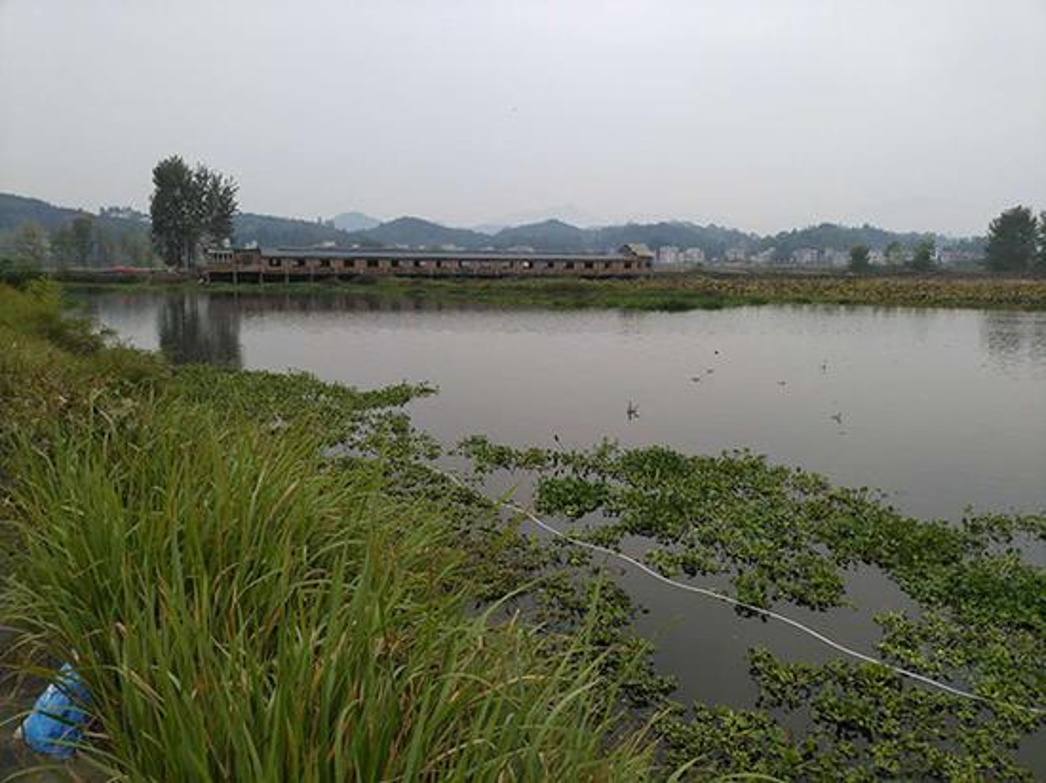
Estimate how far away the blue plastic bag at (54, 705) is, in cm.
285.2
